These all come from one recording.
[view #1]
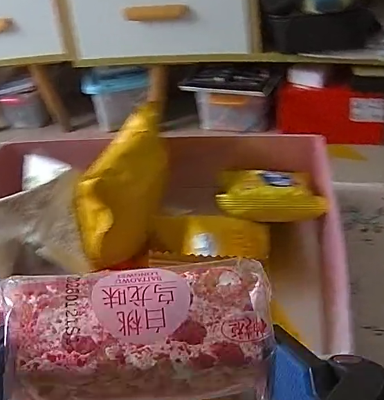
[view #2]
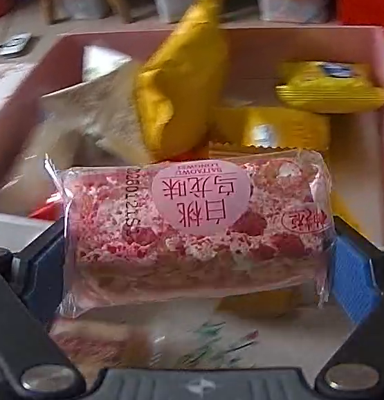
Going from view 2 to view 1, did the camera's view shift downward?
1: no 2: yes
1
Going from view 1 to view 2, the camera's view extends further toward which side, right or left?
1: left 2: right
1
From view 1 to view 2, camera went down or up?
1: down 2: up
1
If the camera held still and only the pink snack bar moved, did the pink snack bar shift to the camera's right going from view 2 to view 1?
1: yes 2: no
2
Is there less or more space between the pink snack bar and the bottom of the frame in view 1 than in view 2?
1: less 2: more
1
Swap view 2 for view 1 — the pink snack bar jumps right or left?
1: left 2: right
1
